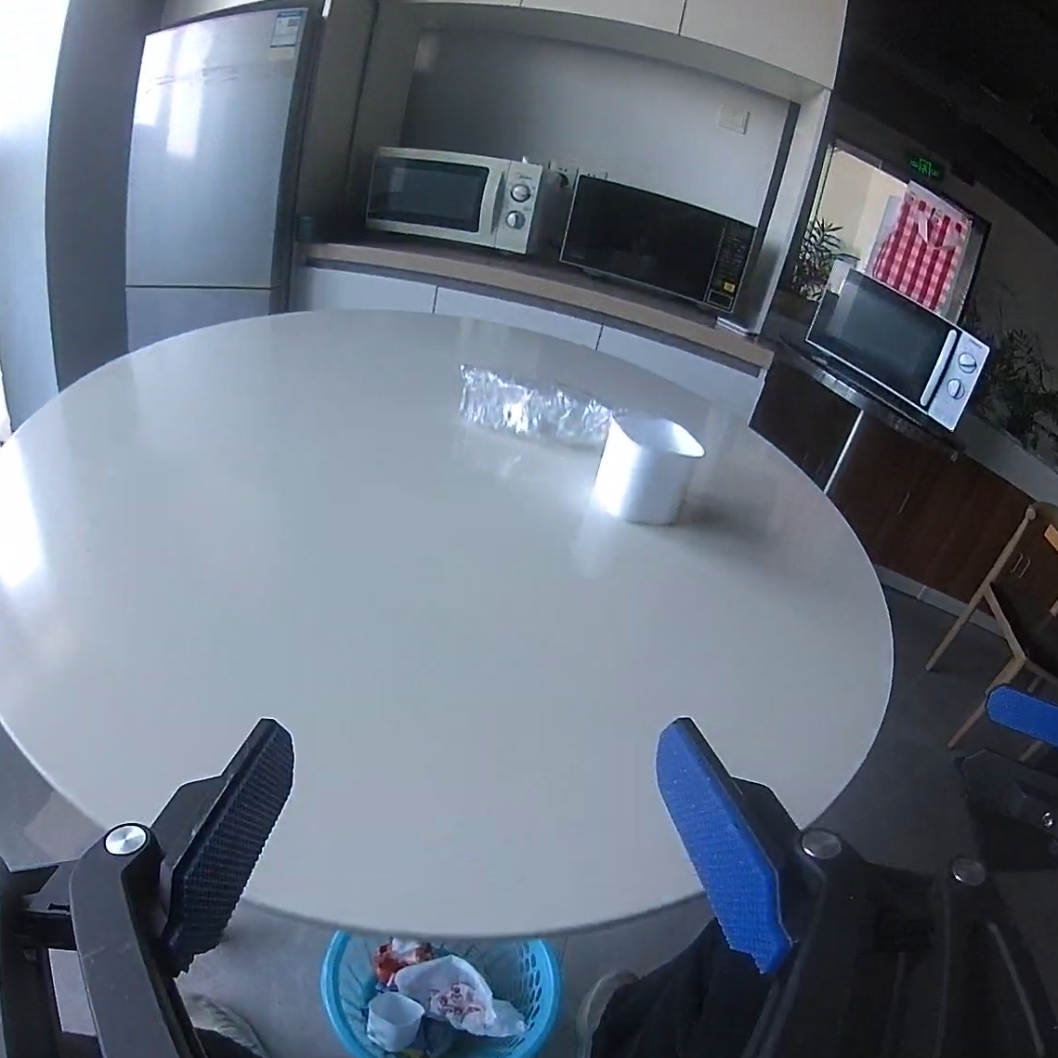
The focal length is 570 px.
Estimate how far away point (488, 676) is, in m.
0.26
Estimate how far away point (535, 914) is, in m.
0.17
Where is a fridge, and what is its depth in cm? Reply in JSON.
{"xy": [206, 165], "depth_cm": 100.2}
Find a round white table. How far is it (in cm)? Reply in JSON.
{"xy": [373, 620], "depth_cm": 27.1}
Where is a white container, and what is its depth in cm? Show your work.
Pixel: (647, 476)
Endpoints: (602, 455), (690, 484)
Apparent size = sqrt((690 - 602)^2 + (484 - 455)^2) = 93 px
Actual size ≈ 6.3 cm
Depth = focal length * actual size / apparent size = 570 * 6.3 / 93 = 38.6 cm
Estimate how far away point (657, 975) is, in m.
0.55
